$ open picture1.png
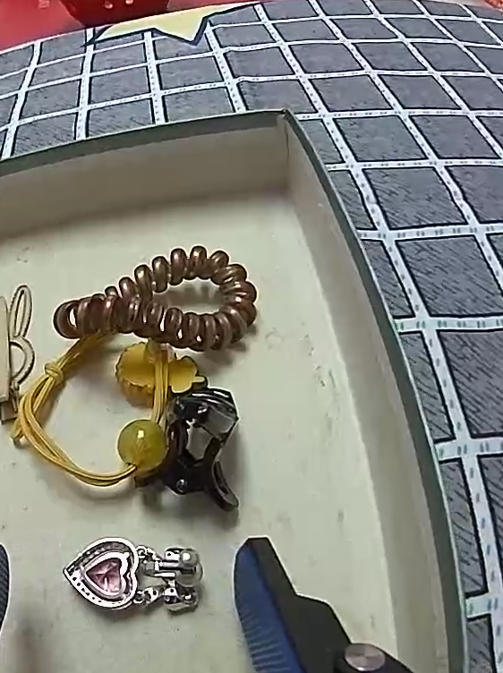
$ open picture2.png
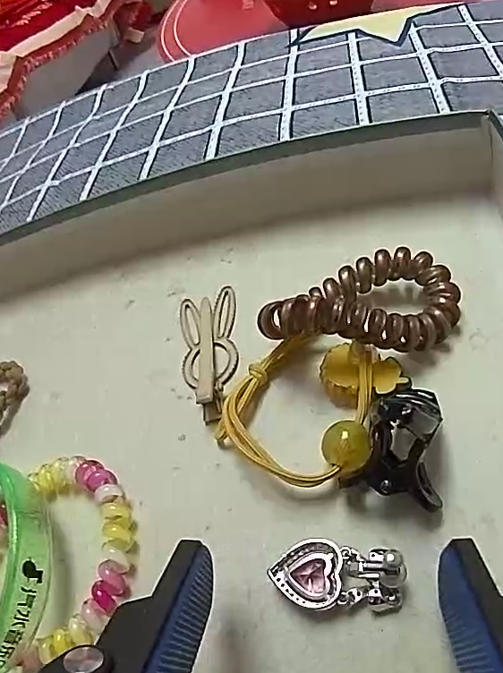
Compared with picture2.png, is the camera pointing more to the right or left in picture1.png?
right
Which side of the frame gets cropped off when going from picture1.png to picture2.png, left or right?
right
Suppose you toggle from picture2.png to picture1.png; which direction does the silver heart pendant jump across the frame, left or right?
left
